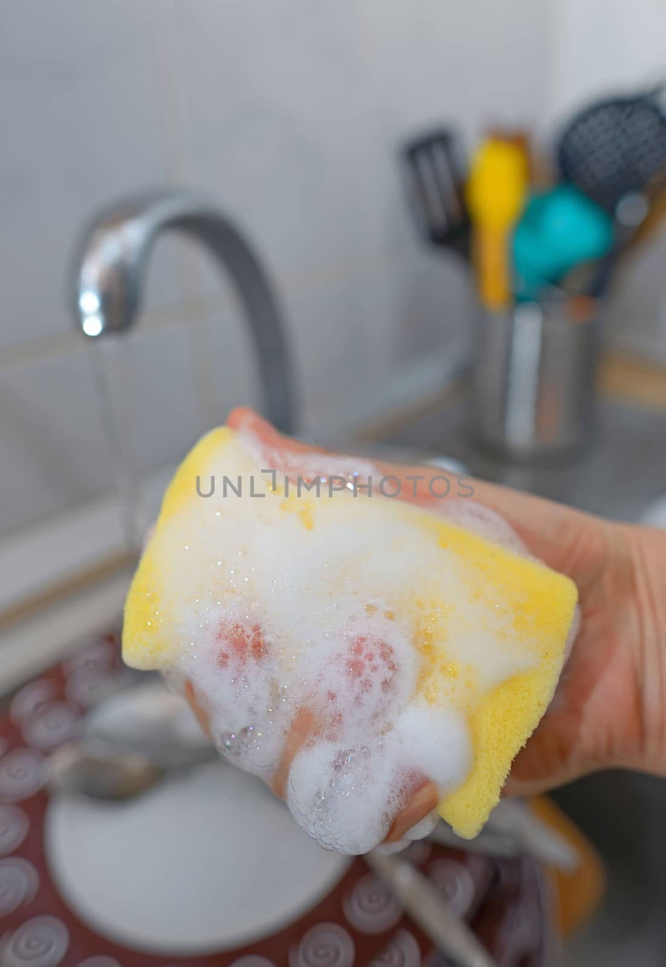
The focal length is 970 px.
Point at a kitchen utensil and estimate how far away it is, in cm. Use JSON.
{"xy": [495, 216], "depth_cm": 75.2}
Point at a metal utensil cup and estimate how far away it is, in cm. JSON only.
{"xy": [535, 379], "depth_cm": 80.5}
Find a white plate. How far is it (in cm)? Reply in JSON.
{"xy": [187, 863], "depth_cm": 52.1}
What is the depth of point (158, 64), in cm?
64.3
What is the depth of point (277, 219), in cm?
76.9
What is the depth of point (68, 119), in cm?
60.7
